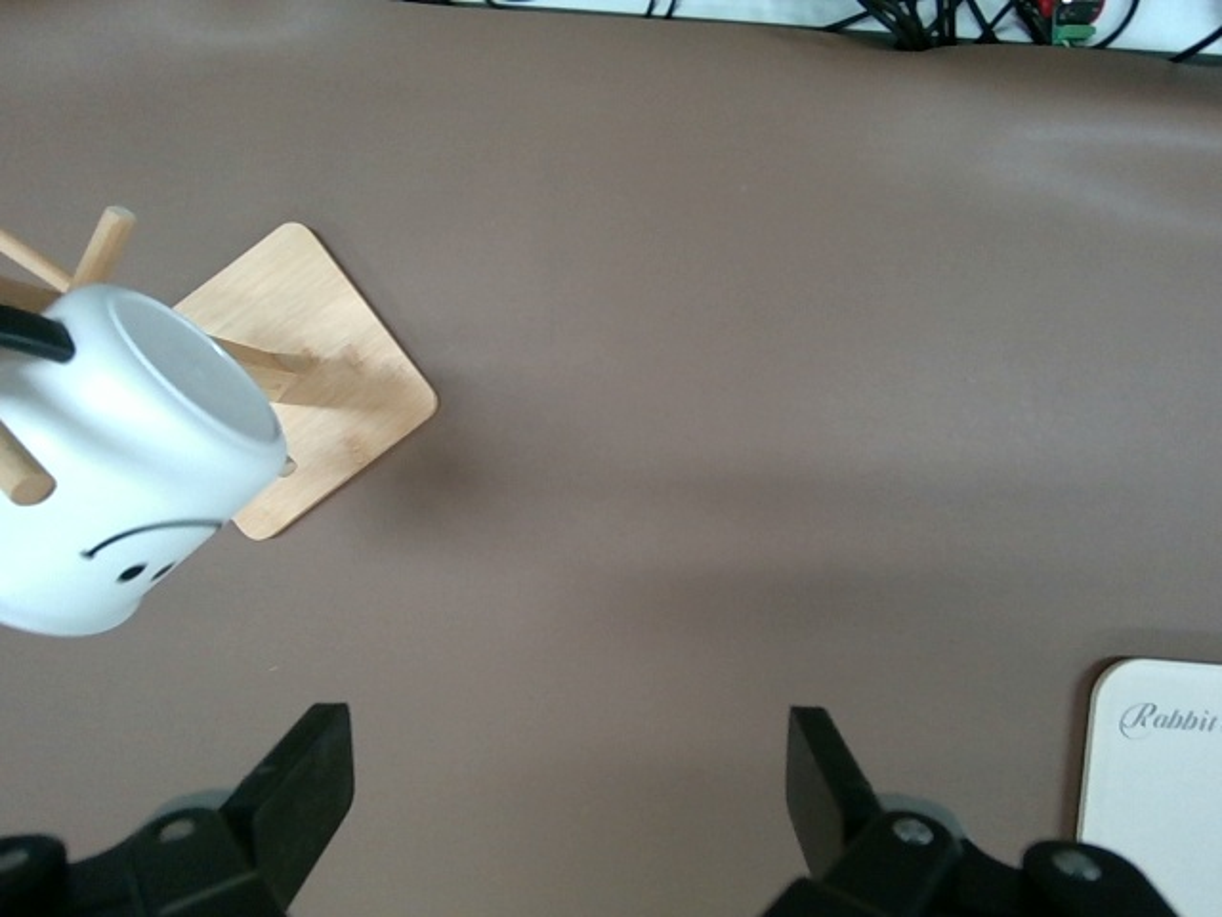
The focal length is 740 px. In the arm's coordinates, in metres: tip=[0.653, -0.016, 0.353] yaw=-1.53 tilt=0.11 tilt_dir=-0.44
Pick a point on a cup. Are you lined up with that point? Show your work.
Cup: at (115, 459)
Spot straight below the gripper: (579, 559)
Offset right in the image ≈ -0.133 m
Offset up in the image ≈ 0.067 m
Image right, in the arm's axes = (cos(yaw), sin(yaw)) = (cos(-1.53), sin(-1.53)) = (0.041, -0.999)
Image up, in the arm's axes = (-sin(yaw), cos(yaw)) = (0.999, 0.041)
Move = offset right · image right + offset up · image up = -0.133 · (0.041, -0.999) + 0.067 · (0.999, 0.041) = (0.061, 0.136) m
Goal = tip + move = (0.653, -0.016) + (0.061, 0.136) = (0.714, 0.120) m
Distance to move = √(0.061² + 0.136²) = 0.149 m
Lined up (within 0.02 m)? 0.149 ≥ 0.02, so no
